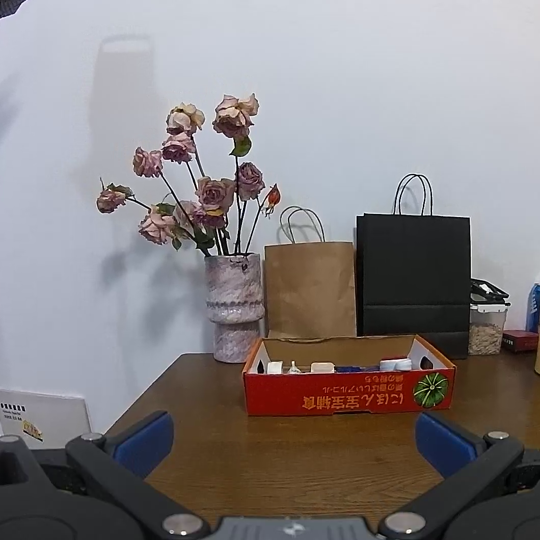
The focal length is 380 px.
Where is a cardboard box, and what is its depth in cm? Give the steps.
Location: (426, 387)
Edge pixels: (243, 377), (455, 373)
Size in the image = sqrt((455 - 243)^2 + (377 - 373)^2) = 212 px
Real size ≈ 32.2 cm
Distance = focal length * real size / size in the image = 380 * 32.2 / 212 = 57.7 cm
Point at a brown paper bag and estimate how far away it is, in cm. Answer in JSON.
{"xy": [307, 277], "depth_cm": 85.2}
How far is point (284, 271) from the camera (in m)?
0.87
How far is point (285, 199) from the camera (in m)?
0.88
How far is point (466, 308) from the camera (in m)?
0.80
